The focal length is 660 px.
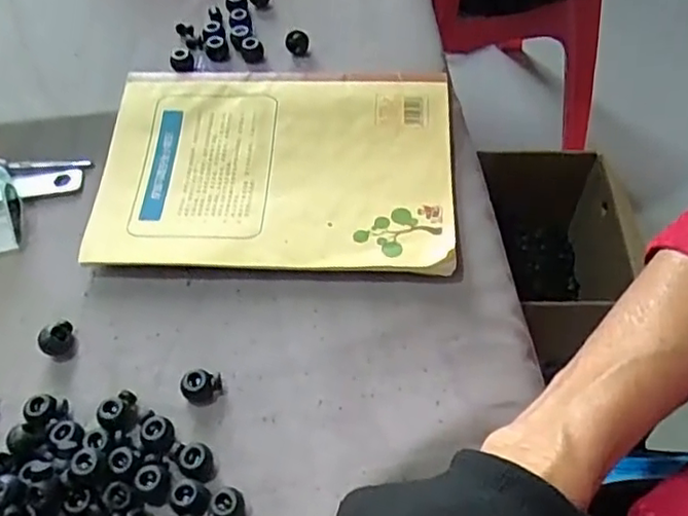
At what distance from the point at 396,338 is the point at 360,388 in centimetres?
3.3

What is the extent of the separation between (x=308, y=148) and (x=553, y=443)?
0.226 metres

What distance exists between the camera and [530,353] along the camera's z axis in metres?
0.340

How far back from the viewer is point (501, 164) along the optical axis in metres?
0.874

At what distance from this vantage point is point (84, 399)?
329mm

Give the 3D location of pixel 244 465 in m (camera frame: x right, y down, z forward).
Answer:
(-0.046, 0.095, 0.306)

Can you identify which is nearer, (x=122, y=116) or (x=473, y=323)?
(x=473, y=323)

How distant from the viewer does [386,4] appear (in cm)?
47.8

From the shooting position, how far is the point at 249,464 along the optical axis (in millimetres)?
306

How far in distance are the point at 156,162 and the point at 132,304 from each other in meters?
0.093

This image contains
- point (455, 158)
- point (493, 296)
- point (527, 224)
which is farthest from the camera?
point (527, 224)

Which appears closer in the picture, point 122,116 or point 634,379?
point 634,379

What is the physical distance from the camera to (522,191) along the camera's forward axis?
0.903 m

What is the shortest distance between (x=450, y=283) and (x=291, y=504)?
5.51 inches

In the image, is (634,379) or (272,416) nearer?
(634,379)

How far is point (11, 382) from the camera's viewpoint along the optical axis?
34.0 centimetres

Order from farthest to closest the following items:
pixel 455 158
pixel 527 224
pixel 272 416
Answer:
pixel 527 224 → pixel 455 158 → pixel 272 416

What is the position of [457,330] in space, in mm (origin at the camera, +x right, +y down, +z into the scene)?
(58, 37, 343)

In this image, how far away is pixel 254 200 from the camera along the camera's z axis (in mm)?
384

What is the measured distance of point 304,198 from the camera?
0.383 meters

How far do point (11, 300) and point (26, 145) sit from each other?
0.373 feet

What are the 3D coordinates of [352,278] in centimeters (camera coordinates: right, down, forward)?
(0.5, 1.1, 36.4)

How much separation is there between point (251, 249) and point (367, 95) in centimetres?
12.8
